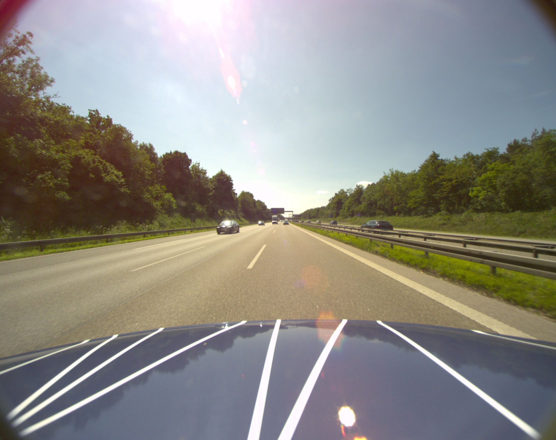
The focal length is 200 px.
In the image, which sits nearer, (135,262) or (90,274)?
(90,274)

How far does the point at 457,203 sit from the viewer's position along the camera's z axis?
3734 centimetres

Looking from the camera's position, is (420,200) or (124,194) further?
(420,200)

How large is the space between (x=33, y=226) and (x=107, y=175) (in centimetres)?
938

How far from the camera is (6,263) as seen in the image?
8892 millimetres

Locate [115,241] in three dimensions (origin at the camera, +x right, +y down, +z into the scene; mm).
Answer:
(-15301, 1798, 18313)

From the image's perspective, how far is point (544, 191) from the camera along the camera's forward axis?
23777 millimetres

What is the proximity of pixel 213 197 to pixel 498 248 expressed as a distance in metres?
57.7

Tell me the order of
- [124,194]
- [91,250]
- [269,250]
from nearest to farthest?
[269,250]
[91,250]
[124,194]

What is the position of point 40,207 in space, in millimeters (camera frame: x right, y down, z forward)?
(-19618, -1228, 16056)

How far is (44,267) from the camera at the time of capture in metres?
7.84

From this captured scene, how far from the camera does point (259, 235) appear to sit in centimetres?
2065

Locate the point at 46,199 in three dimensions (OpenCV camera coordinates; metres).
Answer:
(-19.87, -1.97, 16.66)

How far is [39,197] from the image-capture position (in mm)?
14896

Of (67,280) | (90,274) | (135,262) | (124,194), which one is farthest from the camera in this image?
(124,194)

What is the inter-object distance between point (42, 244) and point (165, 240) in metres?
7.71

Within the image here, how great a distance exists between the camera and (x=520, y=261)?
23.6 ft

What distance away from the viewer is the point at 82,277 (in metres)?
6.22

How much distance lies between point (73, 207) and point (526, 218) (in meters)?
48.8

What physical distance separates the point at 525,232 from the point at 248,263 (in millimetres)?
31471

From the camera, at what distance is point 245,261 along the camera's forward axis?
26.4 ft

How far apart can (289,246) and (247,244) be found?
10.6 ft
